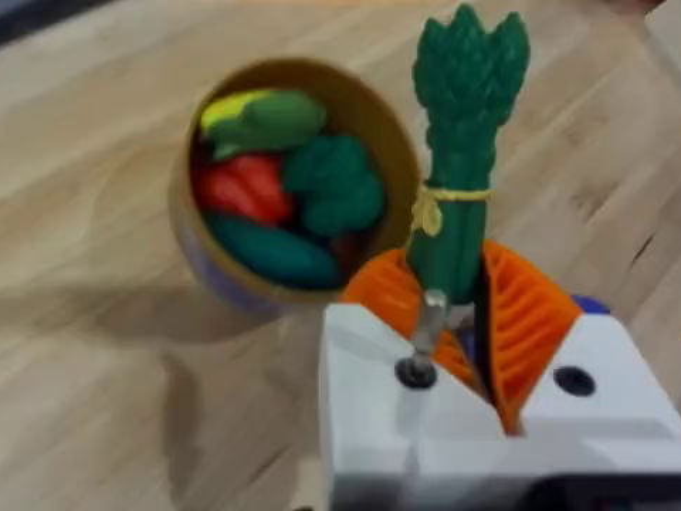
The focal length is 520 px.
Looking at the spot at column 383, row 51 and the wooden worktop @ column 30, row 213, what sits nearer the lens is the wooden worktop @ column 30, row 213.
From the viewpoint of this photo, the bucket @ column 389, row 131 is 0.308 meters away.
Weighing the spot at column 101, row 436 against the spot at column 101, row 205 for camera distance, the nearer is the spot at column 101, row 436.
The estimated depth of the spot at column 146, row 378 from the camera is 0.307 meters.
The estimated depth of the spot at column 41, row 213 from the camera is 0.316 meters.
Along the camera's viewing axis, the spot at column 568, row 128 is 0.535 meters out.
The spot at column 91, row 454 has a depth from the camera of 0.282 meters.
